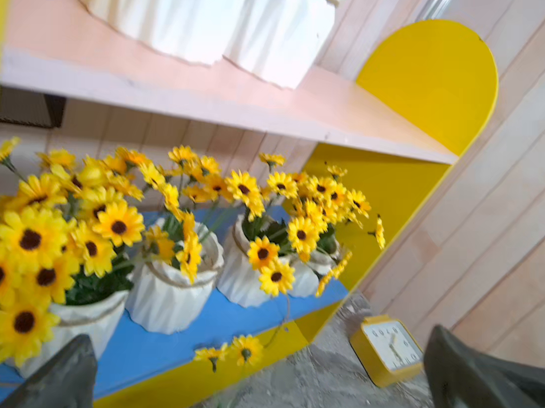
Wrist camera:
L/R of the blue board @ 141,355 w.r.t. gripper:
left
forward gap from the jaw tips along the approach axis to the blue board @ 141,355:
14.0 cm
